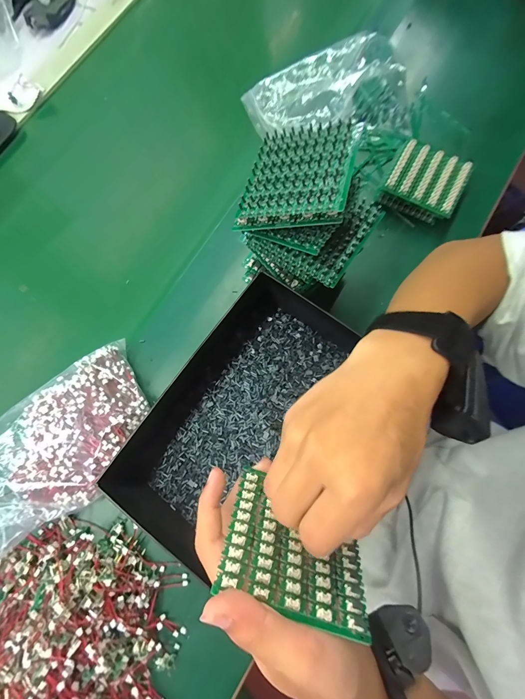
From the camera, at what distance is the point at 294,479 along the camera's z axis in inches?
6.13

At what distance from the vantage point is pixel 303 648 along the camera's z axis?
14.7 centimetres

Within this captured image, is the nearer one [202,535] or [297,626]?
[297,626]

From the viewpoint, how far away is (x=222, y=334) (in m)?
0.320

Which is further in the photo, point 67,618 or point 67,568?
point 67,568

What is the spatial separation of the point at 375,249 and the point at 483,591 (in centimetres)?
37.7

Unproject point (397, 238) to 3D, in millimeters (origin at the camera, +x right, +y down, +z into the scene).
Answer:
(174, -144, 386)

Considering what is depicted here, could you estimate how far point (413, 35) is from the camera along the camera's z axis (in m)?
0.486

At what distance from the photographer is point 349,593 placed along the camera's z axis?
0.173 metres

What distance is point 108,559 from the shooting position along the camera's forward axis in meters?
0.304

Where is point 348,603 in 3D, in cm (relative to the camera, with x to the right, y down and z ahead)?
(4.8, 14.3, 17.0)

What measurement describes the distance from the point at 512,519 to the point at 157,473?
0.367 metres

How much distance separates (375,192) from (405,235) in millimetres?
67

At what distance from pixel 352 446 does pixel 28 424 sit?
1.002ft

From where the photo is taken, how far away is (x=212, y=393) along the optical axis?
30.2cm

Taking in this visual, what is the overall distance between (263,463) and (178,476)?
10.7 cm

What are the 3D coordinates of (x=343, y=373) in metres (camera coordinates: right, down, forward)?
(0.050, 0.015, 0.186)

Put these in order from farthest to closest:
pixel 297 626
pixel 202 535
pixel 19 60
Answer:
pixel 19 60 > pixel 202 535 > pixel 297 626

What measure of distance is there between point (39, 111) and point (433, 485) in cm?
85.0

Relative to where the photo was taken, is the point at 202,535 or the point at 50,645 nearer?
the point at 202,535

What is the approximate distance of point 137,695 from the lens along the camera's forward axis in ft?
0.919

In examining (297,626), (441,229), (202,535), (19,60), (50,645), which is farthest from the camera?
(19,60)

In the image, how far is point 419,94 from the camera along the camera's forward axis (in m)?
0.425
